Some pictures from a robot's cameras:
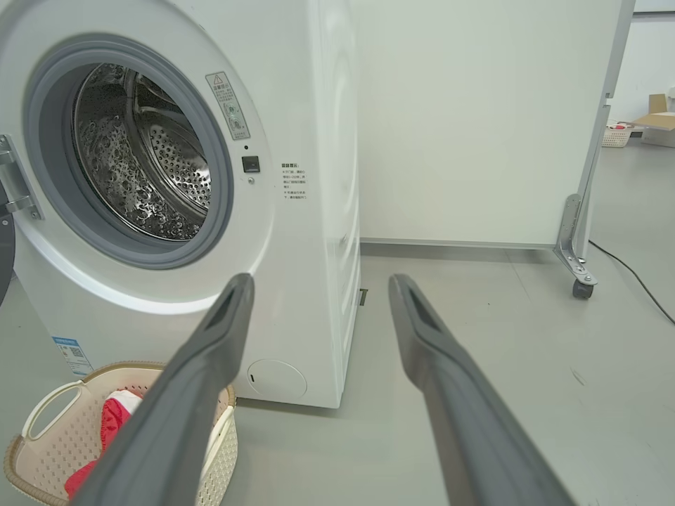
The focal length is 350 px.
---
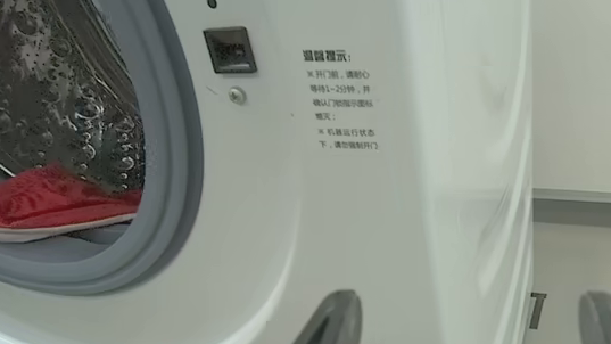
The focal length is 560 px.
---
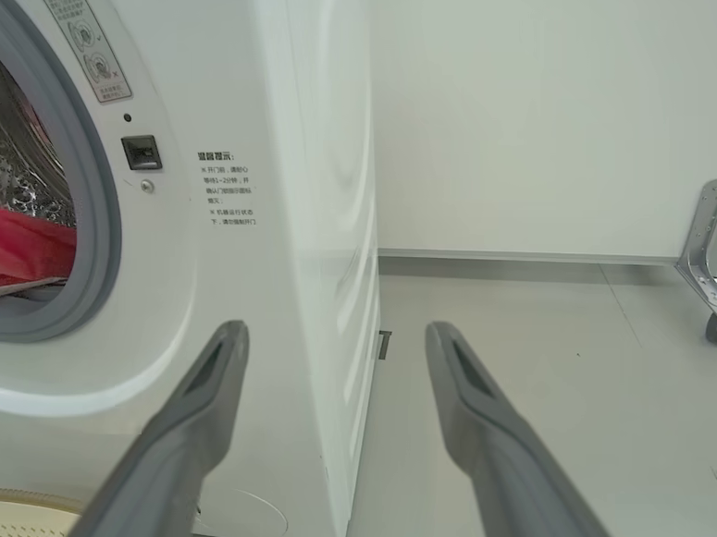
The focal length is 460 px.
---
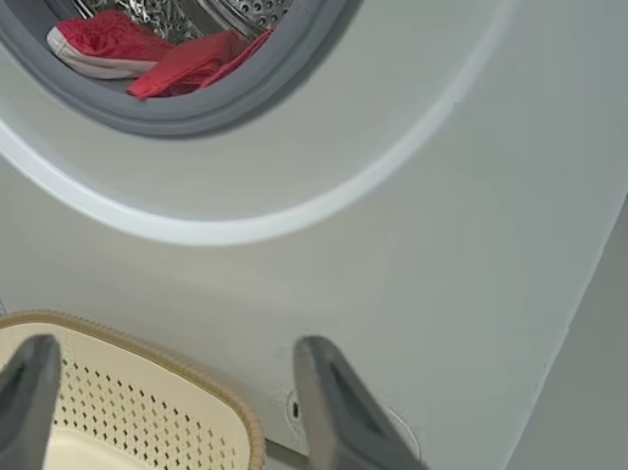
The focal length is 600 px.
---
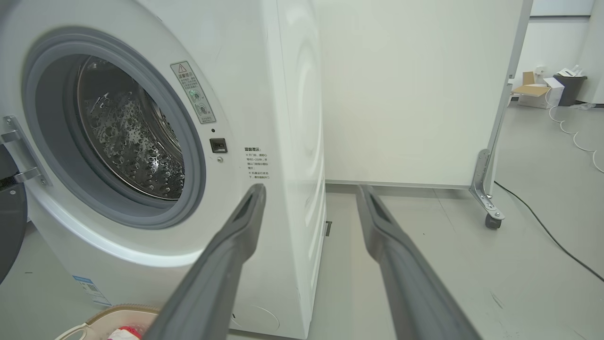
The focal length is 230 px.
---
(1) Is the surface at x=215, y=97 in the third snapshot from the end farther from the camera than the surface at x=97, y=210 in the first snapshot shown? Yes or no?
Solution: no
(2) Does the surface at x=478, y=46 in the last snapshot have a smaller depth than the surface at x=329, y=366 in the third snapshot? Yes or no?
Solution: no
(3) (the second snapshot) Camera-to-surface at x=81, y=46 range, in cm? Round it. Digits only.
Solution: 65
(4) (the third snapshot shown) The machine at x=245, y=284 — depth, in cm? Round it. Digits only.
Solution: 29
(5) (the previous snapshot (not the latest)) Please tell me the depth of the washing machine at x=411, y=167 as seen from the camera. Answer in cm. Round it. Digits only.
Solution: 34
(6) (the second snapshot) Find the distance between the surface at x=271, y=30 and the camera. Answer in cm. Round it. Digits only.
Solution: 25
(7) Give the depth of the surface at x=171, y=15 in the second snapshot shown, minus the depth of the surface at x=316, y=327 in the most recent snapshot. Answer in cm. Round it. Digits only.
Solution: -23
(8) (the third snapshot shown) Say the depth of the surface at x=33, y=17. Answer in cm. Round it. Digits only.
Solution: 23
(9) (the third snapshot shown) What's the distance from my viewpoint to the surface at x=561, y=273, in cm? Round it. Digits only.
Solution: 99
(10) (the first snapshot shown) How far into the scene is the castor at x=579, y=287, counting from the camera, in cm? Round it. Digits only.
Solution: 91
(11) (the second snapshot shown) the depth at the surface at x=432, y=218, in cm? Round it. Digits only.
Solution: 26
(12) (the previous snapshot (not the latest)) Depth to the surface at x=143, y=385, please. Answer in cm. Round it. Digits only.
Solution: 46
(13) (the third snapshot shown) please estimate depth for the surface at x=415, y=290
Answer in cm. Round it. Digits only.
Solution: 95
